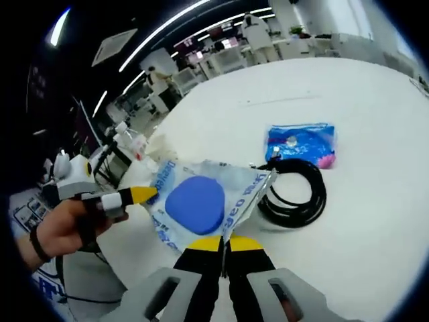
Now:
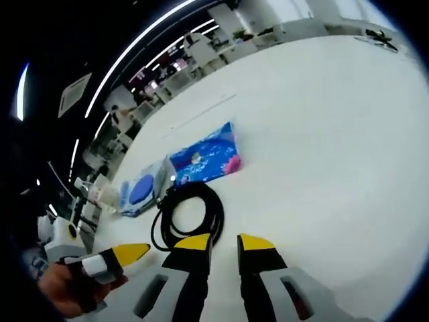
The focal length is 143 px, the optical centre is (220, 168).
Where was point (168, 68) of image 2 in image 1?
[217, 42]
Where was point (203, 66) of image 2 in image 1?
[254, 50]
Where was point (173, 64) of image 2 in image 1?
[223, 40]
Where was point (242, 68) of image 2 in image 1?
[317, 69]
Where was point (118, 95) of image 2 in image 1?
[157, 57]
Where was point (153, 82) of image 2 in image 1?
[198, 52]
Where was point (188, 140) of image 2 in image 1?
[281, 120]
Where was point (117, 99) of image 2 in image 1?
[155, 61]
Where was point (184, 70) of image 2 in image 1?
[236, 49]
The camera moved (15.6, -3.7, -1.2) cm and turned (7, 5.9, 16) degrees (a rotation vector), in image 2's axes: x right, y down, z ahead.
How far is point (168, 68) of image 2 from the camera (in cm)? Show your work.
In image 1: (217, 42)
Lens distortion: too large to triangulate
Depth ~ 235.9 cm
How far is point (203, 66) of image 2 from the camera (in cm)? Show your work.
In image 1: (254, 50)
Lens distortion: too large to triangulate
Depth ~ 205.5 cm
